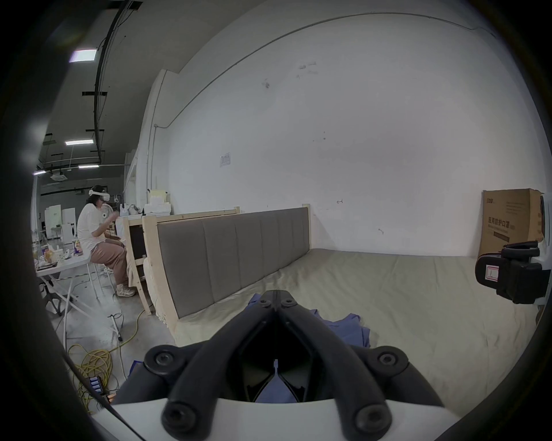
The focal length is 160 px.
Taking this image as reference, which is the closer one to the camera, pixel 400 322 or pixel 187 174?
pixel 400 322

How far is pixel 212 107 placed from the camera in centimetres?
208.6

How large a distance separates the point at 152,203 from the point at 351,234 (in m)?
3.625

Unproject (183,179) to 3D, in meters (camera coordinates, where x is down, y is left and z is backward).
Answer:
(-0.797, 1.808, -2.765)

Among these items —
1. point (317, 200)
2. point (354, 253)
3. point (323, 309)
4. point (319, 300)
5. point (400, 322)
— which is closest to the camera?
point (400, 322)

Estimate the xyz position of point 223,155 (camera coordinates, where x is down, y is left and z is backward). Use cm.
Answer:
(-87.1, 71.2, -199.0)

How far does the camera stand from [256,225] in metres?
0.807

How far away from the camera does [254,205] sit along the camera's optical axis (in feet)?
5.729

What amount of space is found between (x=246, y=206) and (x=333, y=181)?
1004mm

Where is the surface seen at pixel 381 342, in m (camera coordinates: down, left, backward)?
(0.343, -0.294, -0.309)

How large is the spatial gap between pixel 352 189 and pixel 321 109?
0.774 meters

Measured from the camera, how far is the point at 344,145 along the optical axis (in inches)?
45.01

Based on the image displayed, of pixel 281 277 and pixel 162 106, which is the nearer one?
pixel 281 277

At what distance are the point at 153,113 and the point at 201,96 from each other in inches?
84.17

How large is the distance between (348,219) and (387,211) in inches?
12.66

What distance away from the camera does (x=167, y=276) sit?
1.465 ft

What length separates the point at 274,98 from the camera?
144.7cm

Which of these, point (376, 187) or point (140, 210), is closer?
point (376, 187)

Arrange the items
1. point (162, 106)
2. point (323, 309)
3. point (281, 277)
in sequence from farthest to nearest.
1. point (162, 106)
2. point (281, 277)
3. point (323, 309)

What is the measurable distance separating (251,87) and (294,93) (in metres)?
0.710

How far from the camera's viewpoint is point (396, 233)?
0.995 meters

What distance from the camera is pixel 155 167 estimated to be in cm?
330.0

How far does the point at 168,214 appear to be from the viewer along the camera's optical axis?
3044 millimetres
